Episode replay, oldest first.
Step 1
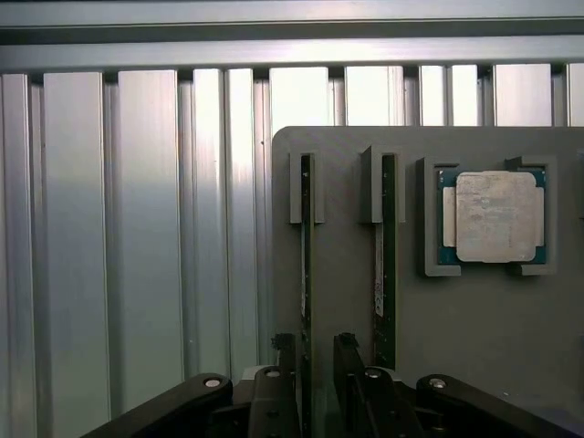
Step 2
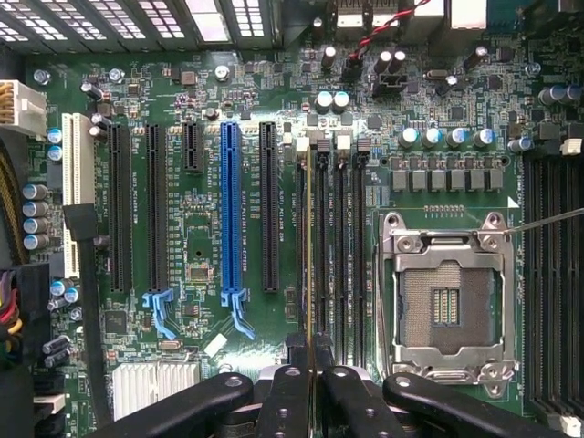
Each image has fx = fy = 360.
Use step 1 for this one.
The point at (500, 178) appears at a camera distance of 17 centimeters.
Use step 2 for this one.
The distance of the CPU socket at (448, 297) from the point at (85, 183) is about 21 centimeters.
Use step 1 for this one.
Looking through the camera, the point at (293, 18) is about 19 centimeters away.
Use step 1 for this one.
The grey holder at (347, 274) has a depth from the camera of 18 centimeters.
